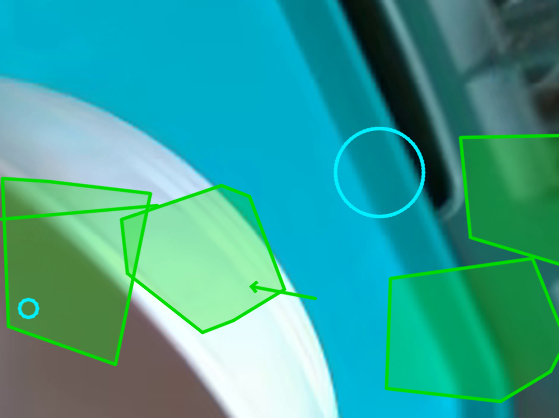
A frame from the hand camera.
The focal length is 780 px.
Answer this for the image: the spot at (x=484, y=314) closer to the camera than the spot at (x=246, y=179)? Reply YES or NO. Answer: NO.
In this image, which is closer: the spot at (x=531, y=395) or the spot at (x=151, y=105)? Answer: The spot at (x=151, y=105).
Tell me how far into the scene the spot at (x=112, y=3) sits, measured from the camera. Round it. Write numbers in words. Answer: Twenty-four centimetres.
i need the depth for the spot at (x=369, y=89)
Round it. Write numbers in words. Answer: Twenty-eight centimetres.
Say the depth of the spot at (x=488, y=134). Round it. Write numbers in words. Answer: Twenty-seven centimetres.
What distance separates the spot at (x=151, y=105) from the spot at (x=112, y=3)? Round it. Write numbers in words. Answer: Three centimetres.
